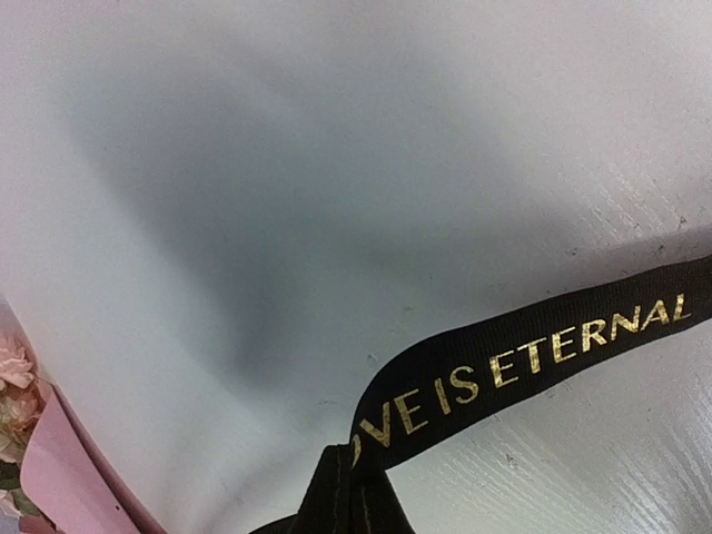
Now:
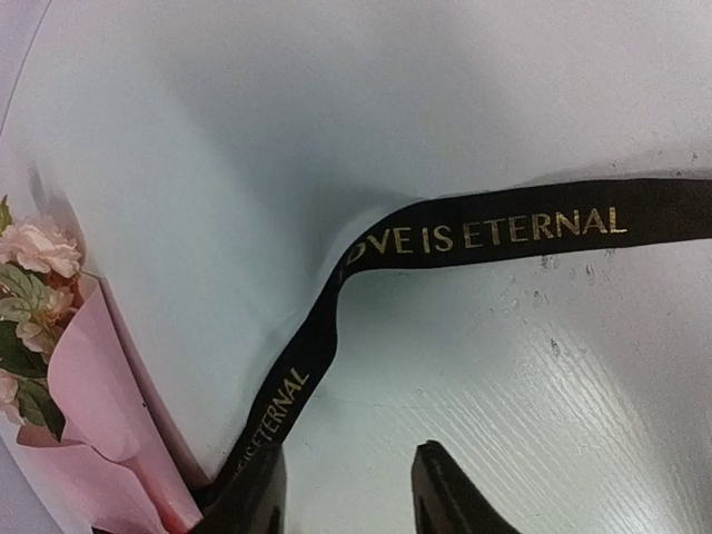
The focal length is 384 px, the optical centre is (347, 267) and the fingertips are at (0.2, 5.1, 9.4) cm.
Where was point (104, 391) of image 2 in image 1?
[76, 500]
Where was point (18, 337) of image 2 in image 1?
out of view
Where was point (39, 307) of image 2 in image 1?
[3, 421]
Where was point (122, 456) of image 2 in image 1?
out of view
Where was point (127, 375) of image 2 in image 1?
[96, 481]
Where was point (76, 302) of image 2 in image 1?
[40, 405]
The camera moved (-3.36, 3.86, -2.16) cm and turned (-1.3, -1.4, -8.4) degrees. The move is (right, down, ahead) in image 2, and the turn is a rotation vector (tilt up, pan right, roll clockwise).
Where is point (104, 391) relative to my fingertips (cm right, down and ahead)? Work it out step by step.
Same point in image 1: (76, 500)
Lens distortion: too large to triangulate
Depth by eye ≈ 19.4 cm
Right of the camera ≈ -14.9 cm
Down from the camera ≈ 7.5 cm
Offset = (right, down, depth) - fingertips = (-14.9, 7.5, 19.4) - (0.2, 5.1, 9.4) = (-15.1, 2.4, 10.0) cm
Would the fingertips close on that exact spot? no
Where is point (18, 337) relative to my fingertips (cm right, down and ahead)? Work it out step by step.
Same point in image 1: out of view, so can't triangulate
Depth by eye ≈ 19.3 cm
Right of the camera ≈ -22.7 cm
Down from the camera ≈ 4.8 cm
Offset = (right, down, depth) - fingertips = (-22.7, 4.8, 19.3) - (0.2, 5.1, 9.4) = (-22.9, -0.3, 9.9) cm
Would the fingertips close on that exact spot? no
